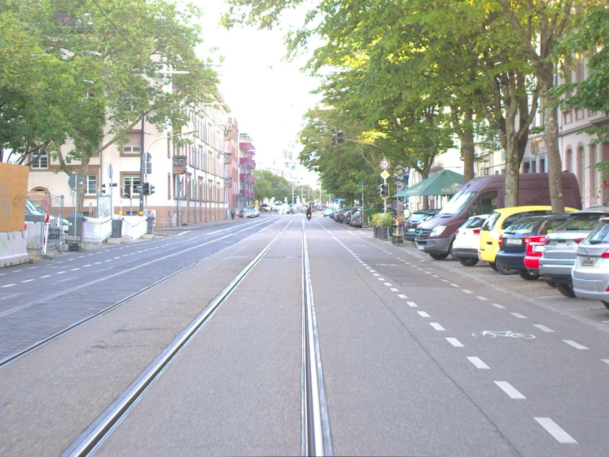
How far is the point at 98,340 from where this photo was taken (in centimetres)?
1542

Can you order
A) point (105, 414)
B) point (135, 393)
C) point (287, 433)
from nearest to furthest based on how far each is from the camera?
point (287, 433), point (105, 414), point (135, 393)

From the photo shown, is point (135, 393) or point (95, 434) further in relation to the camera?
point (135, 393)

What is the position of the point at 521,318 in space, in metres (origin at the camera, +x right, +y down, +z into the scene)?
(3.13, 1.30, 18.83)

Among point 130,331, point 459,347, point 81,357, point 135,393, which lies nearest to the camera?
point 135,393

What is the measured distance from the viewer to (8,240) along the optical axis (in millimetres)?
36901

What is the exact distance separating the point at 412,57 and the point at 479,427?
34540mm

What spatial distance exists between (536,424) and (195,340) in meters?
6.43

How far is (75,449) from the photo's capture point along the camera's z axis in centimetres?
834

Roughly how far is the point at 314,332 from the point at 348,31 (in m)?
25.8

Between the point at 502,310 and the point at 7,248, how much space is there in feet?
65.7

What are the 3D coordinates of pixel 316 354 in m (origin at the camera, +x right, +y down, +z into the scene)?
(0.12, 1.33, 13.86)

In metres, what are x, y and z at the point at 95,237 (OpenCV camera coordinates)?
(-8.46, 0.37, 52.96)

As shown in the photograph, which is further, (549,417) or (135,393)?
(135,393)

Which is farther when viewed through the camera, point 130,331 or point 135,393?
point 130,331

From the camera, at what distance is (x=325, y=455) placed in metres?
8.13

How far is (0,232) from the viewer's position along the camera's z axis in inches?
1422

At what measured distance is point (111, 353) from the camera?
45.6ft

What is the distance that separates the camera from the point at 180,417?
31.1ft

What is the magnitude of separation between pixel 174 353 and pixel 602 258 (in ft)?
23.5

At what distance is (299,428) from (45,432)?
1766 mm

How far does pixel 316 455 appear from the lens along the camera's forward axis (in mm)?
8093

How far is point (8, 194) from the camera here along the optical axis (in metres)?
36.9
